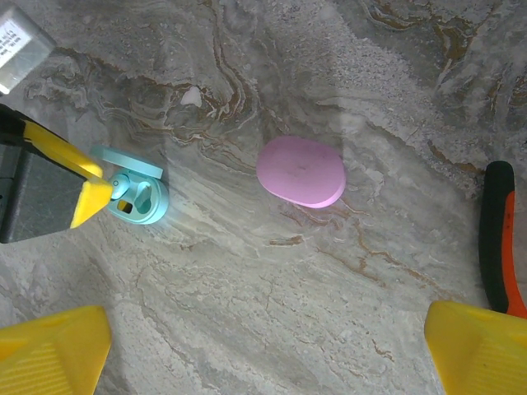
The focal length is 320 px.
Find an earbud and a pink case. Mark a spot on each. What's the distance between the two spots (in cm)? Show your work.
Earbud: at (119, 181), depth ≈ 24.6 cm
Pink case: at (300, 170), depth ≈ 20.1 cm
Difference in the image plane ≈ 13.4 cm
Depth difference = 24.6 - 20.1 = 4.5 cm
Straight-line distance = √(difference in the image plane² + depth difference²) = √(13.4² + 4.5²) = 14.1 cm
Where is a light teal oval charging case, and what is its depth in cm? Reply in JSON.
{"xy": [140, 197], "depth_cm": 25.2}
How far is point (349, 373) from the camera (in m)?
0.197
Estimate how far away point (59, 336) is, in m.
0.073
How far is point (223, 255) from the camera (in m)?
0.240
